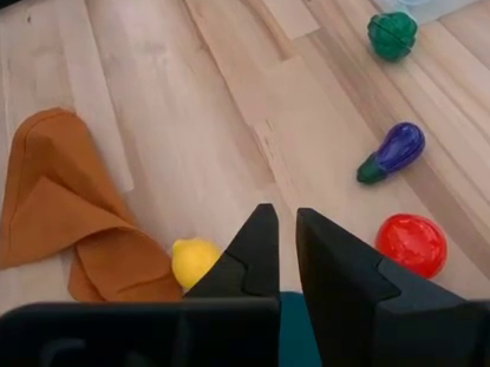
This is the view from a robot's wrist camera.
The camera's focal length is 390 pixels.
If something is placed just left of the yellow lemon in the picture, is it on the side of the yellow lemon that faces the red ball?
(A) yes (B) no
(B)
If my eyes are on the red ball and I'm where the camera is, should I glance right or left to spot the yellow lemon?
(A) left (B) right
(A)
